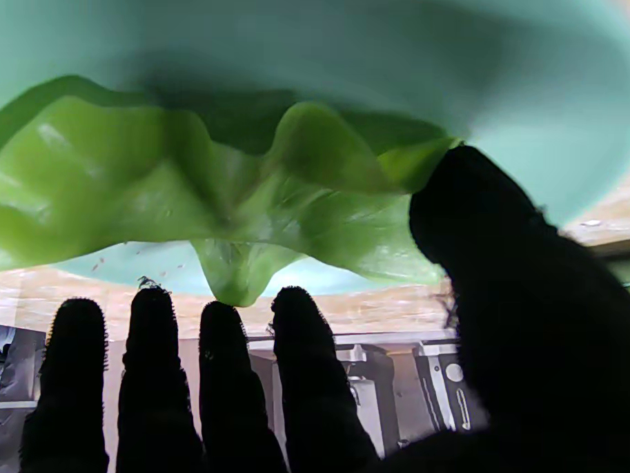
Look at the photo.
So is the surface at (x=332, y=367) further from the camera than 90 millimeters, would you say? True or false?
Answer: true
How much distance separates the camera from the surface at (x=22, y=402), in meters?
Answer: 0.489
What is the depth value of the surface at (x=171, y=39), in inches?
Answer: 2.7
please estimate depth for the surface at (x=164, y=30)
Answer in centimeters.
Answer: 6.6
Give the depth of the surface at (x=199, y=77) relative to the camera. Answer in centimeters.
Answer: 7.7
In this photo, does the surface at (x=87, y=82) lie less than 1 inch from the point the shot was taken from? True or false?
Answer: false
